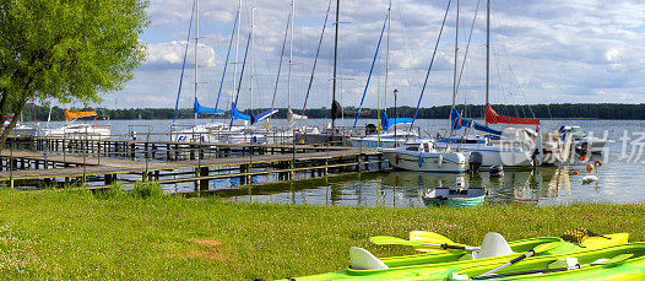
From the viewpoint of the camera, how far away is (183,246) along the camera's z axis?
12.4 meters

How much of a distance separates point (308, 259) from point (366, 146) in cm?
3814

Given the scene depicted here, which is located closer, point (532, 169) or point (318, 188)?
point (318, 188)

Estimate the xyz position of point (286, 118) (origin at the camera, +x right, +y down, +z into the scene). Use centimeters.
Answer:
(-386, -232, 6207)

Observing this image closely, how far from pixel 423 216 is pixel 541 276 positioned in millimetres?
7842

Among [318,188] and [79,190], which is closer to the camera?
[79,190]

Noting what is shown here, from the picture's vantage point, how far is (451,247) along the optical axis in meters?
10.1

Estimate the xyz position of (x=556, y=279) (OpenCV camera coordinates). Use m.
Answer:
(3.14, 1.87, 8.17)

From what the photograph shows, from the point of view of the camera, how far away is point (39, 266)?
32.2 ft

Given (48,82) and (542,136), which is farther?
(542,136)

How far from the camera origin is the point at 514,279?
806cm

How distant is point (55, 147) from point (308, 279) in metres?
59.9

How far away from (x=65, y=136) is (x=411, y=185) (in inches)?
1764

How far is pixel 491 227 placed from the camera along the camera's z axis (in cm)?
1436

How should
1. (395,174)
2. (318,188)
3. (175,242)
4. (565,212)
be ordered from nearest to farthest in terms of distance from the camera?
(175,242), (565,212), (318,188), (395,174)

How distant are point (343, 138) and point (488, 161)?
553 inches

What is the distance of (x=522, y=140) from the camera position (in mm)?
45344

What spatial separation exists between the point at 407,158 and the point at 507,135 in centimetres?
990

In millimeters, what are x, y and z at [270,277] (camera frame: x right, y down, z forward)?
(-906, 2376, 10116)

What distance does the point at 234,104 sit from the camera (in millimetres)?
61135

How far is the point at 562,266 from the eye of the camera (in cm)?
900

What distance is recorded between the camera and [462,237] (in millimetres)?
13662

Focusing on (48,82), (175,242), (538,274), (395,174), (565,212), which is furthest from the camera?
(395,174)
